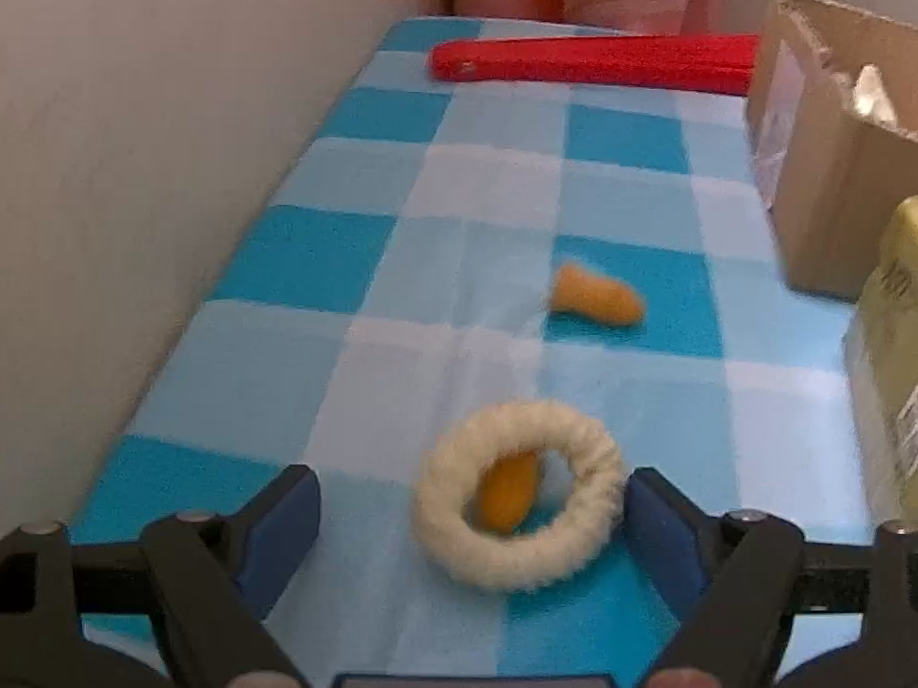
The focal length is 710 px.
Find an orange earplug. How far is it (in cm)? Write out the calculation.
Position in the image: (585, 293)
Edge pixels: (553, 284), (644, 308)
Size in the image = sqrt((644 - 553)^2 + (308 - 284)^2) = 94 px
Real size: about 2.8 cm
Distance from the camera = focal length * real size / size in the image = 710 * 2.8 / 94 = 21.1 cm
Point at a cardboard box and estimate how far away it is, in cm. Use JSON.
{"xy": [835, 171], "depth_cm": 19.4}
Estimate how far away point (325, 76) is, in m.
0.311
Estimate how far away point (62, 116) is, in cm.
13.7
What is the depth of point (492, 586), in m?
0.142
